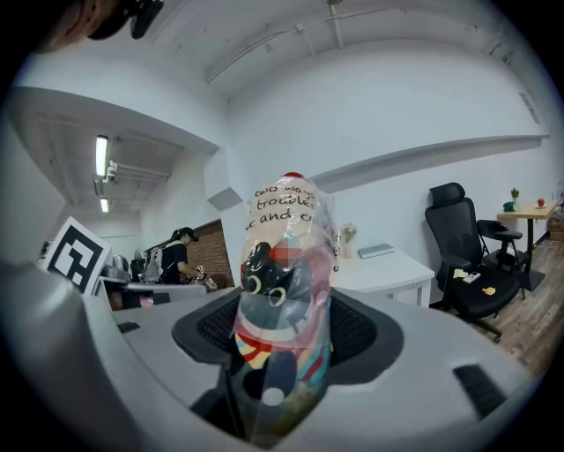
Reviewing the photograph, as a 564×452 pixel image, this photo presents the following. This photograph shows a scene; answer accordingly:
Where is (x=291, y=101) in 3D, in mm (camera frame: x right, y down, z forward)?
(96, -1261, 1083)

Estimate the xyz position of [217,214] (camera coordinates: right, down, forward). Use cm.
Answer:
(-84.5, -11.9, 162.8)

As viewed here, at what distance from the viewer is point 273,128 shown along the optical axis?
117.6 cm

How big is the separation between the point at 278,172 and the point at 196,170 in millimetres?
1550

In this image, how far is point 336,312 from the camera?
8.0 cm

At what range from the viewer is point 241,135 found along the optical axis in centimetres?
135.3

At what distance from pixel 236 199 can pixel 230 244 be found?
20.07 inches

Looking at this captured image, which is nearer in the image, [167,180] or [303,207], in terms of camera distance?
[303,207]

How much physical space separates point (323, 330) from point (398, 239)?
1.248 metres

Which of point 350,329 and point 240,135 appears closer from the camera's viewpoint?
point 350,329

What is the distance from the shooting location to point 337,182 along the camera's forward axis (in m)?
1.097

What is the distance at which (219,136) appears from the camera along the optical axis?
1.297 metres

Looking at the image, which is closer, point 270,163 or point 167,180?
point 270,163

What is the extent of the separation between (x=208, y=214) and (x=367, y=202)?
189.0 cm

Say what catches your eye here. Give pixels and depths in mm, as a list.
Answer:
- umbrella (283, 300): 75 mm

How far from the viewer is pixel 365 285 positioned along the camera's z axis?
1.763 feet

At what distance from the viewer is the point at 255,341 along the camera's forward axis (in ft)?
0.223

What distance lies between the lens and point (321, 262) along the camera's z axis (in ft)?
0.292
